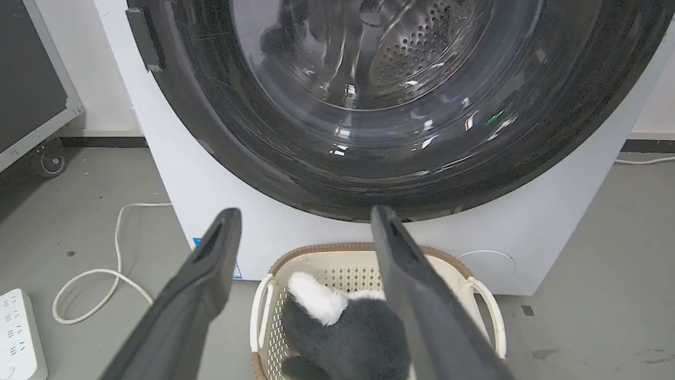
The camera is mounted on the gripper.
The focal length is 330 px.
Operator: Point to the washing machine door, then give the depth in centimeters.
Robot: (224,133), 37.8 cm
Operator: How far from the camera would you say the spot at pixel (100,286) is? Report lengths in centimeters.
Robot: 63.5
Operator: Let me know the depth of the spot at pixel (156,259). Report lengths in centimeters.
Robot: 68.9
